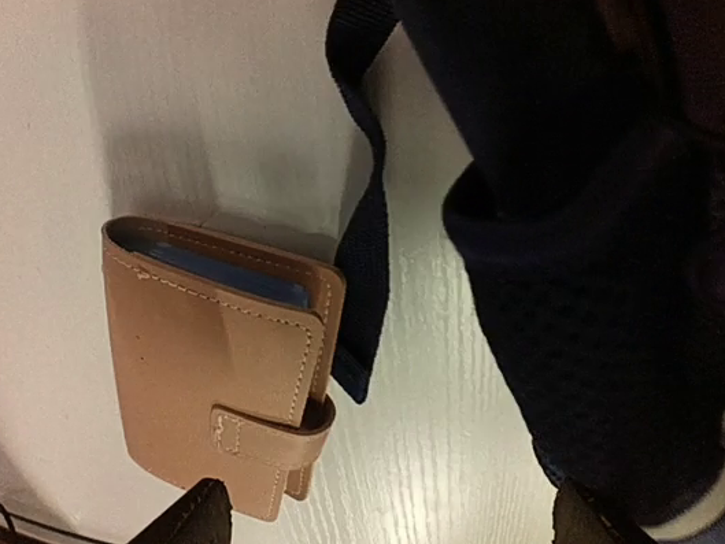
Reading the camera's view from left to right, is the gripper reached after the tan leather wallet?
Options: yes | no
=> yes
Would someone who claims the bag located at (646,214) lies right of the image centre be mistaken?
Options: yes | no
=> no
